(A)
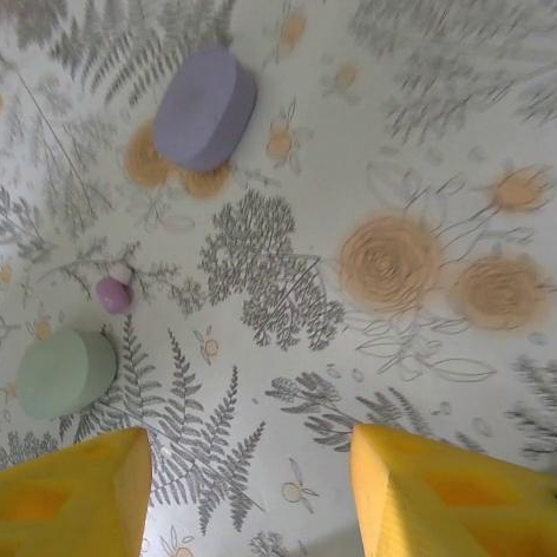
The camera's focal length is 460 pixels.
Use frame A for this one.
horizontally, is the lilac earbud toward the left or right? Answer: left
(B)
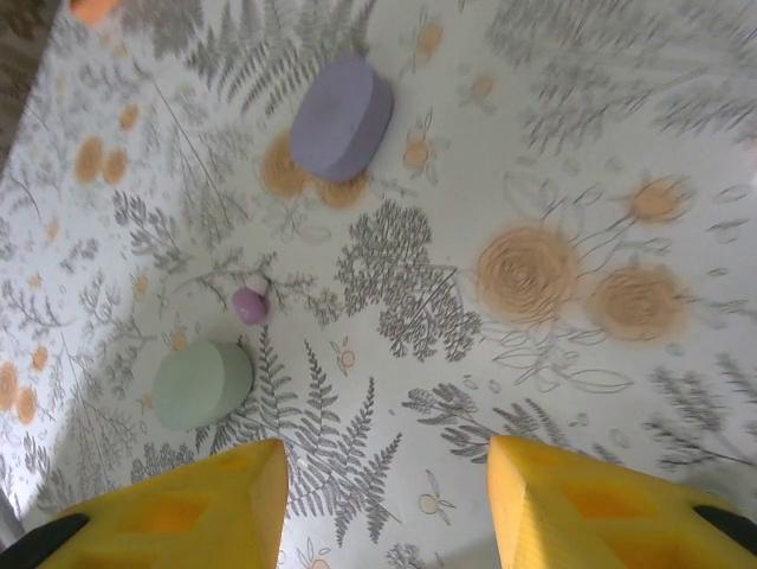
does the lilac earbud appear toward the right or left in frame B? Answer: left
